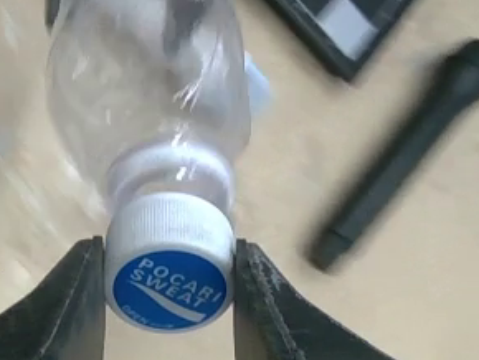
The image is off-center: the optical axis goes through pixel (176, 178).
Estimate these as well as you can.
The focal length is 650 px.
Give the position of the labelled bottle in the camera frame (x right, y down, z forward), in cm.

[-0.7, -2.4, 16.7]

